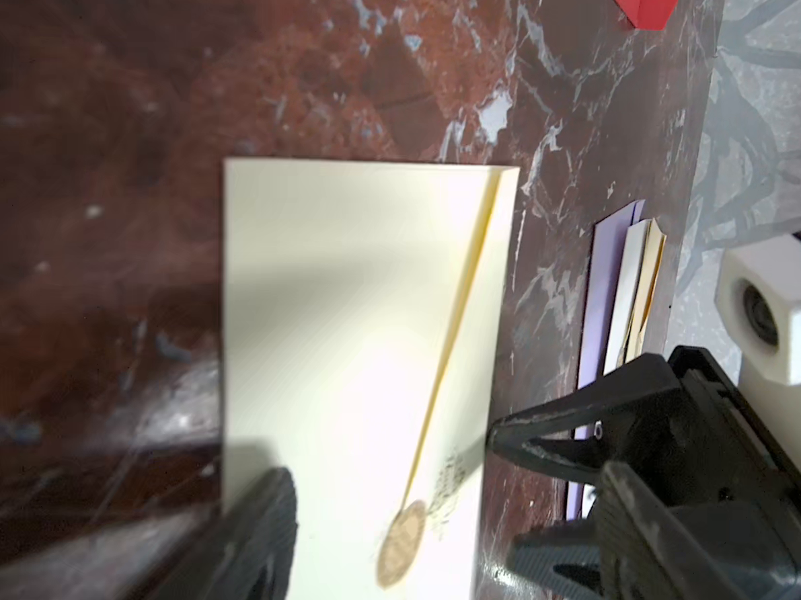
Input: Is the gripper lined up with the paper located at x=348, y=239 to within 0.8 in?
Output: No.
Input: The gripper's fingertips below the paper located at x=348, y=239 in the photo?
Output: Yes.
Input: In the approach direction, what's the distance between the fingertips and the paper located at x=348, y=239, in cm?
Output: 3.1 cm.
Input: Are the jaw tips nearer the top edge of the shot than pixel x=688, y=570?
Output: Yes.
